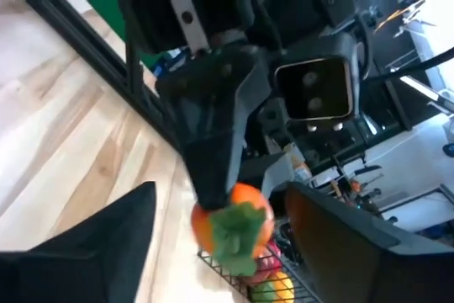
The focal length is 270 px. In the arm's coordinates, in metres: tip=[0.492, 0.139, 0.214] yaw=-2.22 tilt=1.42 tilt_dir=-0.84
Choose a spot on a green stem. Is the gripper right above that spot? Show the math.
Green stem: pixel (234, 231)
Going straight down, the gripper lands at: (228, 195)
Offset right in the picture ~ 0.008 m
Offset up in the picture ~ -0.012 m
Picture right, in the arm's axes = (cos(yaw), sin(yaw)) = (cos(-2.22), sin(-2.22)) = (-0.605, -0.797)
Picture up, in the arm's axes = (-sin(yaw), cos(yaw)) = (0.797, -0.605)
Move = offset right * picture right + offset up * picture up = 0.008 * (-0.605, -0.797) + (-0.012) * (0.797, -0.605) = (-0.014, 0.001) m
Target = tip + move = (0.492, 0.139) + (-0.014, 0.001) = (0.478, 0.140) m
Length of the move = sqrt((-0.014)**2 + 0.001**2) = 0.014 m
Lined up (within 0.02 m)? 0.014 < 0.02, so yes
